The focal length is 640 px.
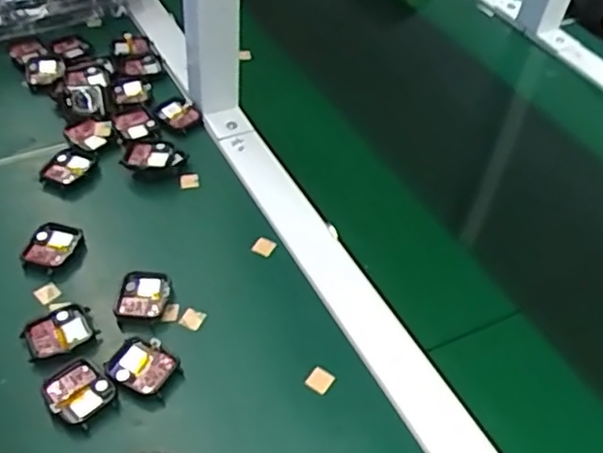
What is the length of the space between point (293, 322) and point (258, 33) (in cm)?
38.0

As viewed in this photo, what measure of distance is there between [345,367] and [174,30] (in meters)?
0.47

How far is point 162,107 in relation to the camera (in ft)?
2.04

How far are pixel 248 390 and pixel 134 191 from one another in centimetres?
22.3

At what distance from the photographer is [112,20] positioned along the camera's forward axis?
74.1 centimetres

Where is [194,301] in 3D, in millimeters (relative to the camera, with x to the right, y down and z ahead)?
(-82, 58, 486)

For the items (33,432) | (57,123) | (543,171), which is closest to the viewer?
(33,432)

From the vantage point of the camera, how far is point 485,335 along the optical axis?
487mm

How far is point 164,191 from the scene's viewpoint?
0.57m

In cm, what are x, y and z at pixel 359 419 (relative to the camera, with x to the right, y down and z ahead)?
(3.9, 12.9, 42.5)

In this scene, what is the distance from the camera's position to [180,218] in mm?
550

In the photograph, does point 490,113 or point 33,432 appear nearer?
point 33,432

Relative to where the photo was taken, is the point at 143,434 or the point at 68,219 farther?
the point at 68,219

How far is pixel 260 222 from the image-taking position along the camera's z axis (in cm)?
54.1

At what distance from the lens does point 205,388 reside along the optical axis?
17.39 inches

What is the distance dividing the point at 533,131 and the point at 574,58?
0.430 feet

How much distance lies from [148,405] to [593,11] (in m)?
0.73

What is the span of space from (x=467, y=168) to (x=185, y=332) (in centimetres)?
57.8

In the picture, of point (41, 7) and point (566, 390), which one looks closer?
point (566, 390)

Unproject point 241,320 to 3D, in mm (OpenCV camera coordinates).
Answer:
(-45, 71, 478)

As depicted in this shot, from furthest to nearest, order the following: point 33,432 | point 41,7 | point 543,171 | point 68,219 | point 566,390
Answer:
1. point 543,171
2. point 41,7
3. point 68,219
4. point 566,390
5. point 33,432

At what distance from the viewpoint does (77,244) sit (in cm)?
50.6

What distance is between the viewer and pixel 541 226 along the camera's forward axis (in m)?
0.83
